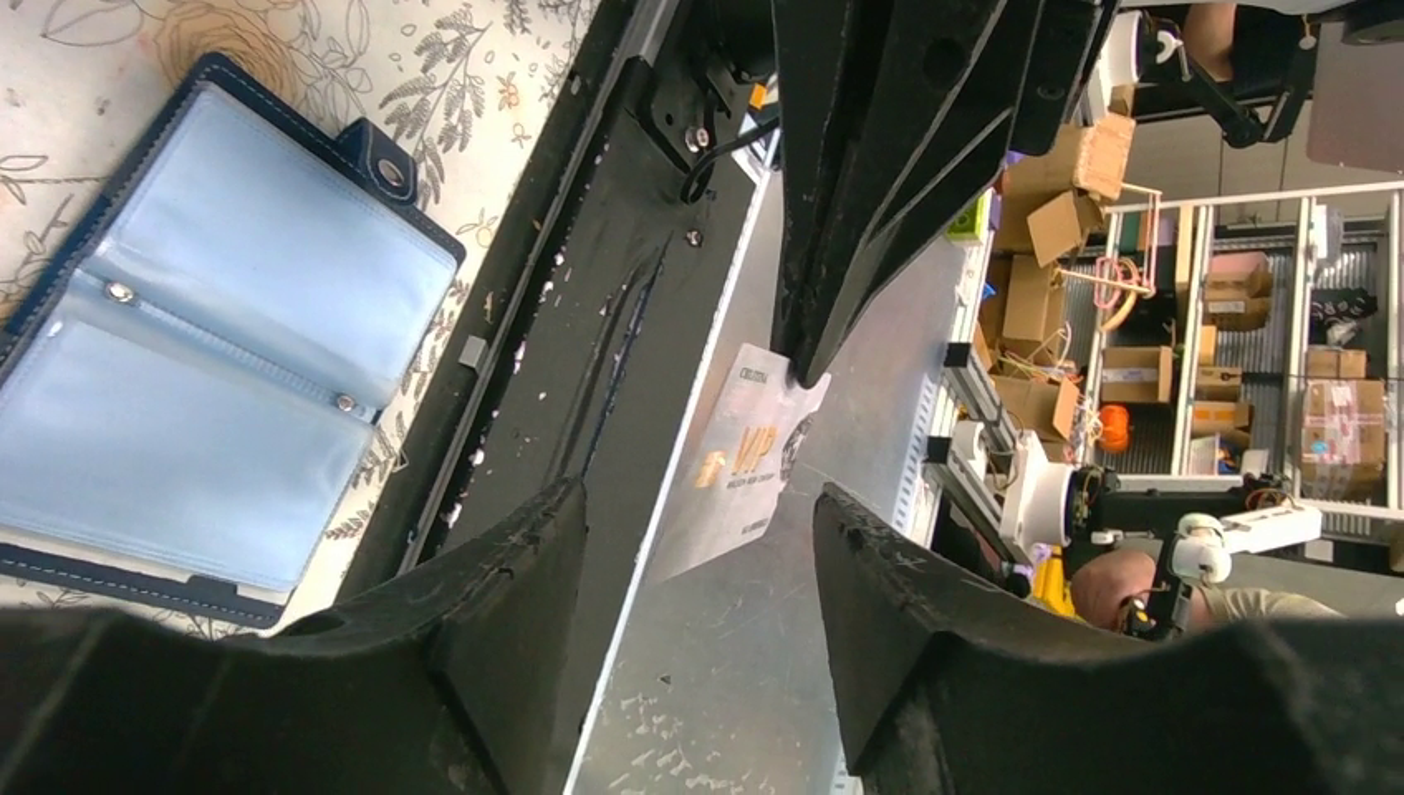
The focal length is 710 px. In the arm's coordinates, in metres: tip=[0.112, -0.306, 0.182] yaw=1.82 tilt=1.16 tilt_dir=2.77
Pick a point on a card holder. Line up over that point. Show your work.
Card holder: at (207, 431)
Going straight down, the gripper lands at: (330, 448)
Offset right in the picture ≈ -0.037 m
Offset up in the picture ≈ 0.008 m
Picture right, in the arm's axes = (cos(yaw), sin(yaw)) = (cos(1.82), sin(1.82)) = (-0.247, 0.969)
Picture up, in the arm's axes = (-sin(yaw), cos(yaw)) = (-0.969, -0.247)
Move = offset right · picture right + offset up · picture up = -0.037 · (-0.247, 0.969) + 0.008 · (-0.969, -0.247) = (0.001, -0.038) m
Target = tip + move = (0.112, -0.306) + (0.001, -0.038) = (0.113, -0.344) m
Length of the move = √(0.001² + (-0.038)²) = 0.038 m
Lined up already (within 0.02 m)? 0.038 ≥ 0.02, so no
